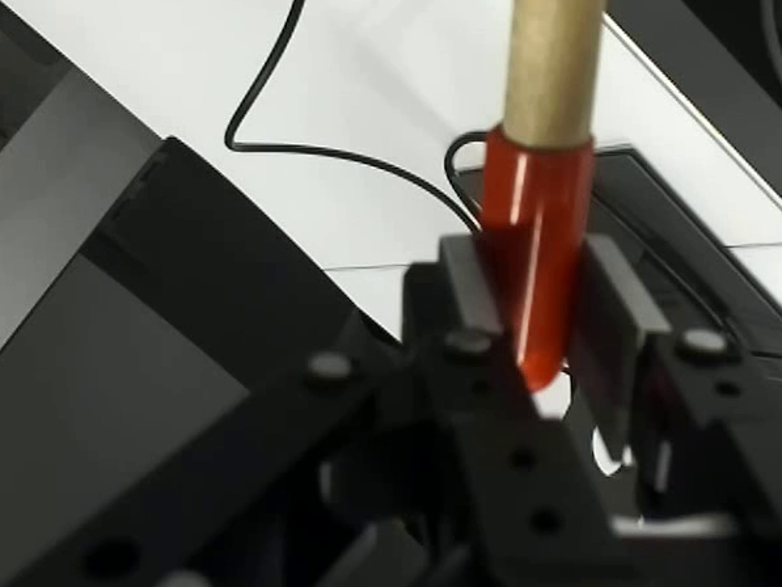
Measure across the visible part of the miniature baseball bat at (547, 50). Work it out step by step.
Actual size ≈ 1.4 cm
Edges: (509, 46), (598, 57)
Apparent size = sqrt((598 - 509)^2 + (57 - 46)^2) = 90 px
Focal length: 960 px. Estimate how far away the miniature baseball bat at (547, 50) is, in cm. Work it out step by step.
Distance = focal length * actual size / apparent size = 960 * 1.4 / 90 = 14.9 cm
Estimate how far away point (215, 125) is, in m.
0.937
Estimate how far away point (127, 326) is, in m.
0.471
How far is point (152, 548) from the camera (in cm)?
8.9
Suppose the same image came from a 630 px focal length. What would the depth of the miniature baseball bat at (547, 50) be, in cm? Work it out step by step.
Distance = focal length * actual size / apparent size = 630 * 1.4 / 90 = 9.8 cm
